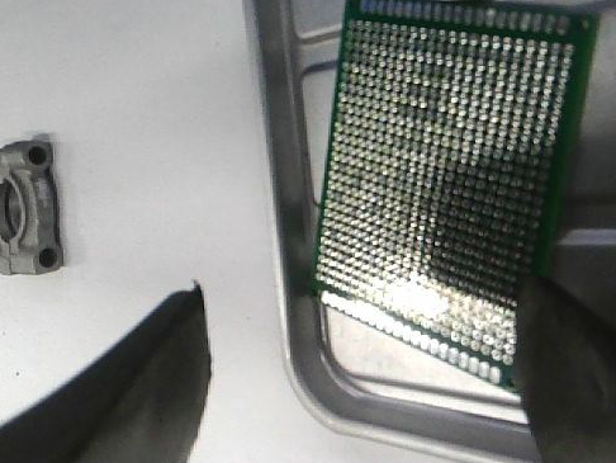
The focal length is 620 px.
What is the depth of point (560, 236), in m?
0.125
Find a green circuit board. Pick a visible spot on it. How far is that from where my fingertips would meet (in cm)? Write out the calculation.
Where the fingertips would meet: pixel (364, 332), depth ~ 11.7 cm
Green circuit board: pixel (458, 108), depth ~ 13.5 cm
Ahead = object depth - fingertip depth = 13.5 - 11.7 = 1.8 cm
Right of the fingertips ~ 2.1 cm
Down from the fingertips ~ -4.3 cm
Total distance = sqrt(ahead**2 + right**2 + down**2) = sqrt(1.8**2 + 2.1**2 + (-4.3)**2) = 5.1 cm
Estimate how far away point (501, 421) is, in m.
0.136
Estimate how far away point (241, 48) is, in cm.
18.0
